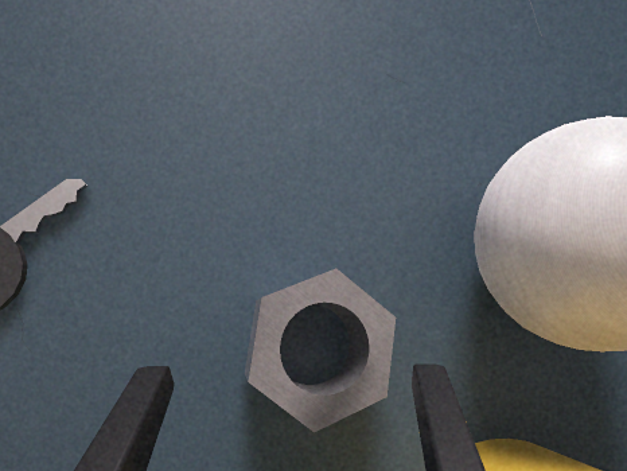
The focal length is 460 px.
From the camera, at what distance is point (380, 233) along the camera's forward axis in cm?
15.3

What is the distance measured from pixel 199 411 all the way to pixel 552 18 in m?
0.196

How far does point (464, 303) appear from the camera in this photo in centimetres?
15.5

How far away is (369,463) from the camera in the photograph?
5.47 inches

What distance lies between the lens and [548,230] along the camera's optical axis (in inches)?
4.28

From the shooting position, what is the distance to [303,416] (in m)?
0.118

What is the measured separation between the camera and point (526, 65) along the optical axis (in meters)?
0.178

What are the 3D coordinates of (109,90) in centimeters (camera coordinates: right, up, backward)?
(-6.1, 4.3, -14.5)

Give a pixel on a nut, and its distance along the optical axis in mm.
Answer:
(358, 366), 129 mm

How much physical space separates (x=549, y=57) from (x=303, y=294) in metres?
0.141

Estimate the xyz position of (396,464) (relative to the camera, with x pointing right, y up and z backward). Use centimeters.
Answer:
(2.7, -7.4, -14.0)

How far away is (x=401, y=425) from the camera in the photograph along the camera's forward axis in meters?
0.143

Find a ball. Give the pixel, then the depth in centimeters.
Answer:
(610,234), 10.1 centimeters

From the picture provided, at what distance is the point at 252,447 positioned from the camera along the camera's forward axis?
0.133 meters

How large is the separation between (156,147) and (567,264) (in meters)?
0.120
